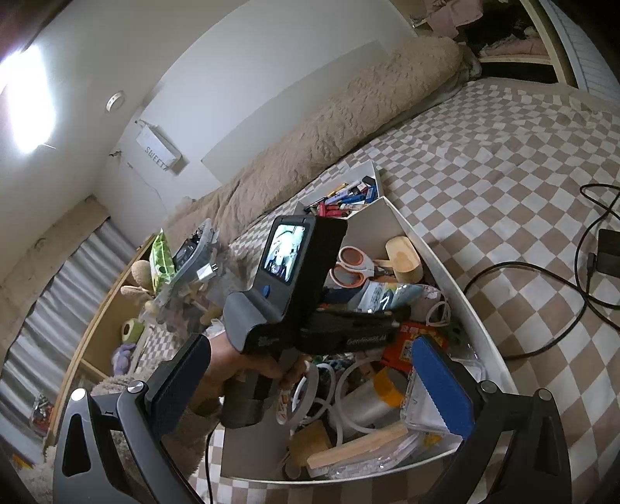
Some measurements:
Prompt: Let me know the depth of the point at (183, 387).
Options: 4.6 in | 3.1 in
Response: 3.1 in

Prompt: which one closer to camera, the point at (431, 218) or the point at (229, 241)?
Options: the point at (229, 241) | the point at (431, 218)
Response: the point at (431, 218)

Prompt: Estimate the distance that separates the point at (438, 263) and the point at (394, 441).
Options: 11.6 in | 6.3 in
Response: 6.3 in

